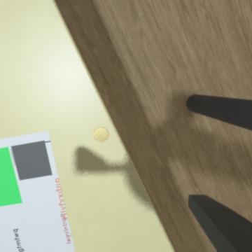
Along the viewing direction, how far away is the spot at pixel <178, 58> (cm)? Approx. 118.8 centimeters
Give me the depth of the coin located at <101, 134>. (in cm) Approx. 31.0 centimeters
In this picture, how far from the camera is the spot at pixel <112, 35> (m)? Approx. 1.145 meters
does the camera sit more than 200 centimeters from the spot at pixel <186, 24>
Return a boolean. False
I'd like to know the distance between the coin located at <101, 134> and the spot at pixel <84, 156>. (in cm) Approx. 3.8 centimeters
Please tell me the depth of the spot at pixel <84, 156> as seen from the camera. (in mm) Approx. 315 millimeters
